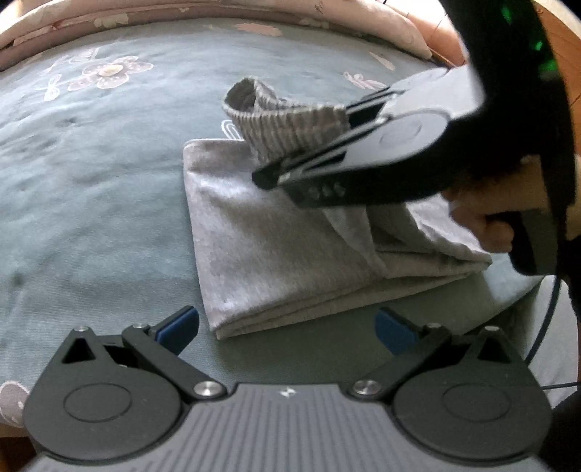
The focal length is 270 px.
Question: Distance of the teal flowered bed near (91, 189) from the lens, in mm? Roughly is fine.
Answer: 222

Question: Estimate how far from the lens the point at (308, 361) is. (Unit: mm) Roughly is fine.
Answer: 195

Question: Which sits further from the lens, the point at (394, 402) or the point at (236, 252)?
Answer: point at (236, 252)

Question: How far back is the point at (463, 62) relative to the point at (351, 435), as seen by the camera, in mm? Roughly is fine.
Answer: 741

Question: Depth of the point at (323, 49) from the viewer, in mm? Roughly is fine.
Answer: 583

Question: If I'm looking through this camera, how far away is the point at (455, 244), in mm? Roughly is fine.
Answer: 236

